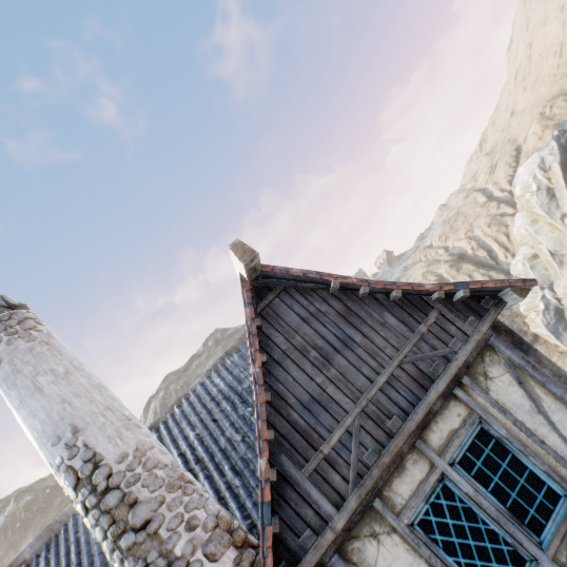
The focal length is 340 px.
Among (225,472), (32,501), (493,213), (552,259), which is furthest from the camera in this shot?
(32,501)

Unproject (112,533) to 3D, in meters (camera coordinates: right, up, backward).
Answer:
(-1.67, -2.47, -3.39)

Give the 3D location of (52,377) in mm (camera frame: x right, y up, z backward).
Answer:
(-2647, -1092, -4029)

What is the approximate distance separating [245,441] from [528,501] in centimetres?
392

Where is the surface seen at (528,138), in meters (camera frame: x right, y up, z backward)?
(30.52, 17.96, -40.43)

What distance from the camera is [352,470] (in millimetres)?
3859

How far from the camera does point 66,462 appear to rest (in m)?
3.64

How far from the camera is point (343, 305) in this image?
462cm

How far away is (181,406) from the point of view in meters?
6.78

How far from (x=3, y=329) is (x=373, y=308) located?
4.65 m

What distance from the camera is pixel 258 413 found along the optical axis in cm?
385

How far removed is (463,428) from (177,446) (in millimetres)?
4701

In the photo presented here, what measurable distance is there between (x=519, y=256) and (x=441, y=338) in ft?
109

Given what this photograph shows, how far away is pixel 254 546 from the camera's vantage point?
11.8 ft

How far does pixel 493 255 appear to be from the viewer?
3529 centimetres

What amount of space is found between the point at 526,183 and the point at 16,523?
112 meters

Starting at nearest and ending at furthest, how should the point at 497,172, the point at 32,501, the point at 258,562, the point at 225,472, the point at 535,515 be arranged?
the point at 258,562 → the point at 535,515 → the point at 225,472 → the point at 497,172 → the point at 32,501

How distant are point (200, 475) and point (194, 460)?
1.04 ft

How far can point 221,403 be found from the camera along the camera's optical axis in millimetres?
6321

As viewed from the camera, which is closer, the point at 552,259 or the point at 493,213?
the point at 552,259

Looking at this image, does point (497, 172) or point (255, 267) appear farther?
point (497, 172)

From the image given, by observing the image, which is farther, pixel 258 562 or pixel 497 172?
pixel 497 172

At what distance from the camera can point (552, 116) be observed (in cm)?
3743
